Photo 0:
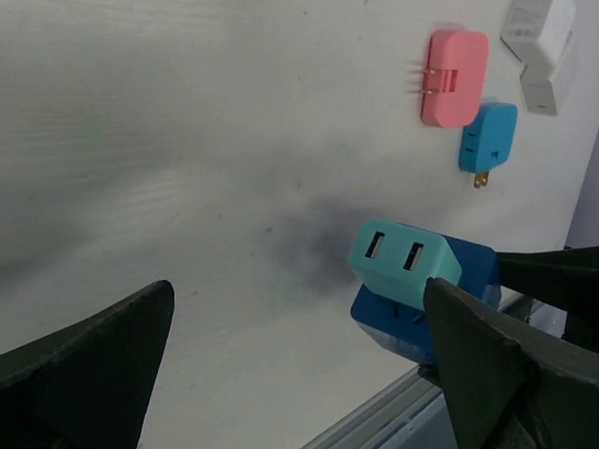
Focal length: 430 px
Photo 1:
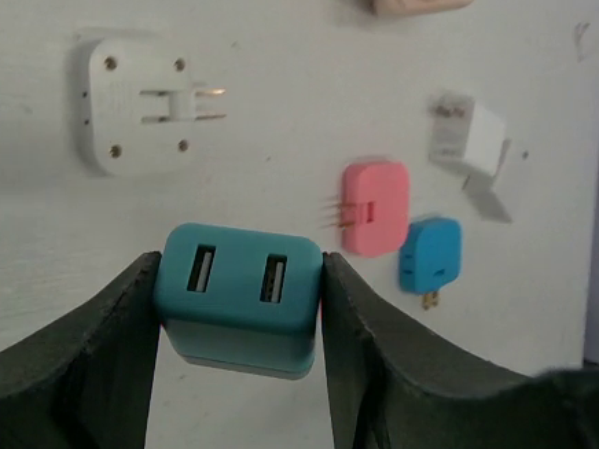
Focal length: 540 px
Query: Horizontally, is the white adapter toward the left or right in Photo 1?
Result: left
